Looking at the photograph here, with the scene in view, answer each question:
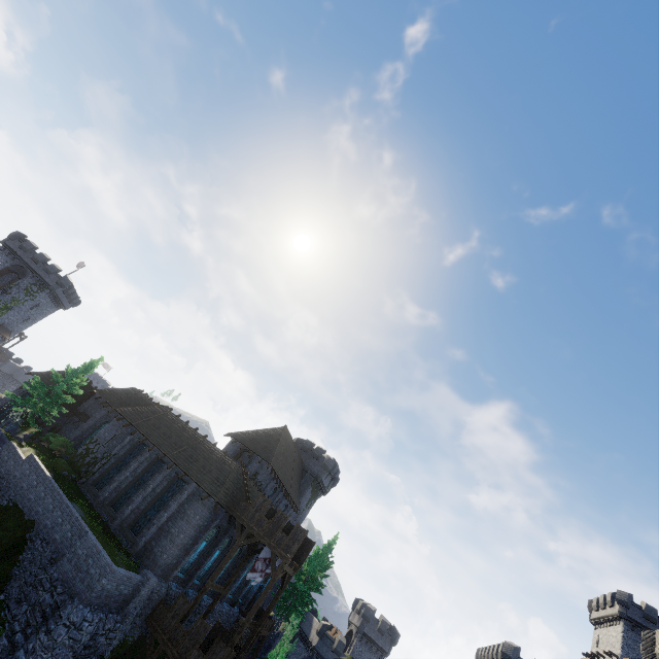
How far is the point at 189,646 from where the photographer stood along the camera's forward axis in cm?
2138

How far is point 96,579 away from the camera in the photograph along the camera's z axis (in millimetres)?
19047

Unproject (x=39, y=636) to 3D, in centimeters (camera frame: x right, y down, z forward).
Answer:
(-1483, 1573, 1686)

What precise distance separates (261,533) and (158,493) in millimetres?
9026

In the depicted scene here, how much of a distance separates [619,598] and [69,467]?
71.4 meters

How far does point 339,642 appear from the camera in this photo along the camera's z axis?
50.4 meters

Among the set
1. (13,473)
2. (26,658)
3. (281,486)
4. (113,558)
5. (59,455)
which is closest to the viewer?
(26,658)

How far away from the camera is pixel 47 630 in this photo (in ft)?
55.9

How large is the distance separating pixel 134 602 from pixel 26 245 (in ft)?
198

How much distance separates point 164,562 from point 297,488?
81.2 ft

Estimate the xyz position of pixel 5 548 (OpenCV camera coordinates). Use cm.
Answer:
(-2024, 1368, 2059)

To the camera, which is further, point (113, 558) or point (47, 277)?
point (47, 277)

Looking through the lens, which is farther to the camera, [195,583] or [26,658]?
[195,583]

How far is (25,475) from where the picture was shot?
24.7m

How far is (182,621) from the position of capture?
73.8ft

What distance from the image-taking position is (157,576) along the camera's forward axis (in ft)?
77.4

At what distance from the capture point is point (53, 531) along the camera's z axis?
2142 cm

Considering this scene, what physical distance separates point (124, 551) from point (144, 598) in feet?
11.8

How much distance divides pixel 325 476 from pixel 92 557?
116 feet

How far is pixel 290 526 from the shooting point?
28.4 m

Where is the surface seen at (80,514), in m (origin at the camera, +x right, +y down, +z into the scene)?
(-17.33, 12.88, 22.97)

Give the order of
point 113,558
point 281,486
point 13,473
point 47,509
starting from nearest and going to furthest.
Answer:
point 113,558
point 47,509
point 13,473
point 281,486

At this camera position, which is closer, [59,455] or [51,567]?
[51,567]
